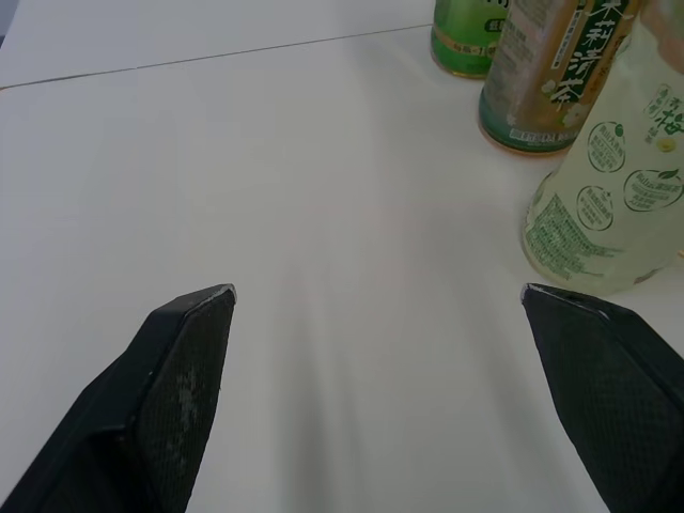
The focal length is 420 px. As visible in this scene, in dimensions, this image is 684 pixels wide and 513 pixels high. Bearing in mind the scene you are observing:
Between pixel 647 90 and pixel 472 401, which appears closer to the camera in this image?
pixel 647 90

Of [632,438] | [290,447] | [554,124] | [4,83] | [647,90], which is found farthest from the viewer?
[4,83]

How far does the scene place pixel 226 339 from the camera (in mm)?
96

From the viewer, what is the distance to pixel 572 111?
20.2 centimetres

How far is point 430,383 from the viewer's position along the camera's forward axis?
0.546 ft

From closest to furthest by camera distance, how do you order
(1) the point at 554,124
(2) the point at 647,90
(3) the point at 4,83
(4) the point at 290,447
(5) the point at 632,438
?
(5) the point at 632,438
(2) the point at 647,90
(4) the point at 290,447
(1) the point at 554,124
(3) the point at 4,83

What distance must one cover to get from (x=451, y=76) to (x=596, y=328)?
0.23 m

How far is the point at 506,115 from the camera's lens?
0.706ft

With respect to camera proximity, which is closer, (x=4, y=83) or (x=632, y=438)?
(x=632, y=438)

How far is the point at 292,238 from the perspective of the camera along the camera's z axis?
202mm

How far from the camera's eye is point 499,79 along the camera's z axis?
0.21m

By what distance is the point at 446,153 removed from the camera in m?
0.23

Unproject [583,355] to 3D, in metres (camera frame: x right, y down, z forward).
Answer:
(0.044, 0.018, 0.077)

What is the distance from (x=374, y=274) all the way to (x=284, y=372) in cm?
5.8

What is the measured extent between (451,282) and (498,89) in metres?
0.10

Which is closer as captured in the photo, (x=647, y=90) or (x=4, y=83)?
(x=647, y=90)

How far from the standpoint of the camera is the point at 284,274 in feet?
0.63

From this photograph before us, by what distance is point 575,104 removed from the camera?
198mm

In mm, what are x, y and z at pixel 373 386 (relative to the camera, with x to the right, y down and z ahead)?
(12, 51, 167)

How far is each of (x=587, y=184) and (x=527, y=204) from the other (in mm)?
59

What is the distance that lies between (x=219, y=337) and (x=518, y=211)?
6.54 inches

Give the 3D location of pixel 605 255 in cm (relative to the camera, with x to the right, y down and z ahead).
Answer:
(10.1, 0.0, 16.1)

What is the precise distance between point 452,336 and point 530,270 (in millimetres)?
49
